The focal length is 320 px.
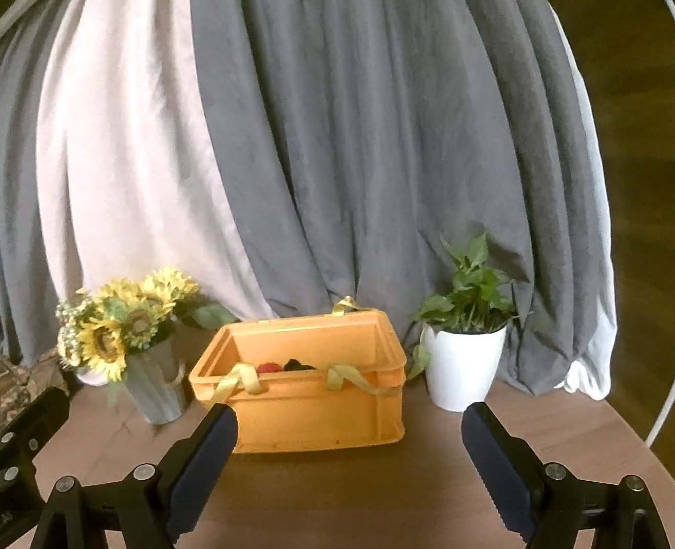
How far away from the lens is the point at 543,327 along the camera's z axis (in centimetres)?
46.0

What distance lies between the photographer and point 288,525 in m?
0.286

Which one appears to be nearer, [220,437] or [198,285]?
[220,437]

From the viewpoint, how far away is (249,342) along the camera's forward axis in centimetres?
54.0

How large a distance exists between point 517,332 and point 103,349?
71.8cm

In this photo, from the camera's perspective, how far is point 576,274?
0.400m

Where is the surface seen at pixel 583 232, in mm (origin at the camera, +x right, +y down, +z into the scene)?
(379, -80, 381)

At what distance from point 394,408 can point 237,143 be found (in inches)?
19.50

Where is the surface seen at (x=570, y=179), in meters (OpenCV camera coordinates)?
(0.351, -0.160, 0.374)

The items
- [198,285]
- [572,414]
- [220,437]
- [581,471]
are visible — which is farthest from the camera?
[198,285]

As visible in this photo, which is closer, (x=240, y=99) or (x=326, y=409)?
(x=326, y=409)

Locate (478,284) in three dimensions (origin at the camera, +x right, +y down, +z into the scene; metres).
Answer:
(0.191, 0.009, 0.401)

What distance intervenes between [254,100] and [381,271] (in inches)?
14.08

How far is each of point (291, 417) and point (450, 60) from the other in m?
0.601

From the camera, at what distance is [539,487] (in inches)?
2.07

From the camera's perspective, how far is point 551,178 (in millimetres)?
371

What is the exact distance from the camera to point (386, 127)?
1.471ft

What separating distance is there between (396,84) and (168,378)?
624mm

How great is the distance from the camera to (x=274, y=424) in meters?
0.400

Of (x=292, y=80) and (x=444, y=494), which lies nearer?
(x=444, y=494)

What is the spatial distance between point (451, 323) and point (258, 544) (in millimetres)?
391

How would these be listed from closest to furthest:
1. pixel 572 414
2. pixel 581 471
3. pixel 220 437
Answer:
pixel 220 437, pixel 581 471, pixel 572 414

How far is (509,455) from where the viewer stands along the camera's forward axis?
0.067 meters
